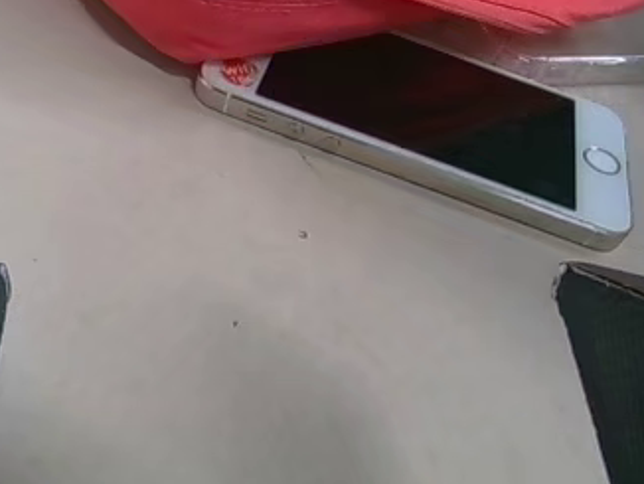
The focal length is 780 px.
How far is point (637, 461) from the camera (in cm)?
8.1
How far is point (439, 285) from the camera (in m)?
0.181
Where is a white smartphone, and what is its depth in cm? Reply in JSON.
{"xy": [530, 153], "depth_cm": 21.3}
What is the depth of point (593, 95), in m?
0.250
